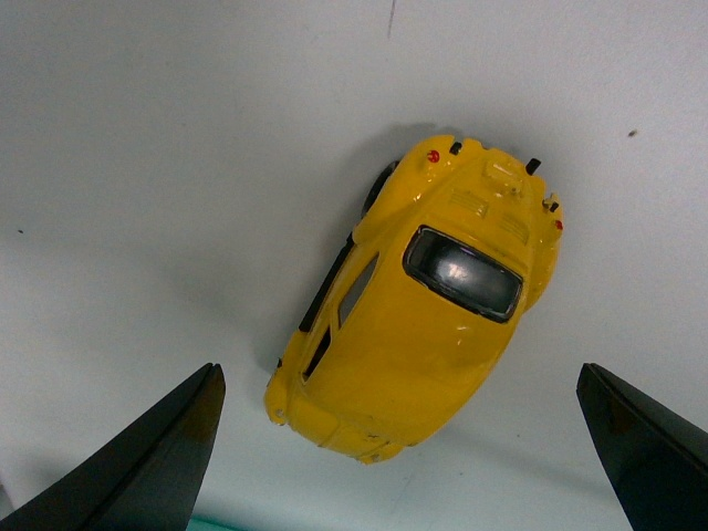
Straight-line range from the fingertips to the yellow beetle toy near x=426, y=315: 16 mm.
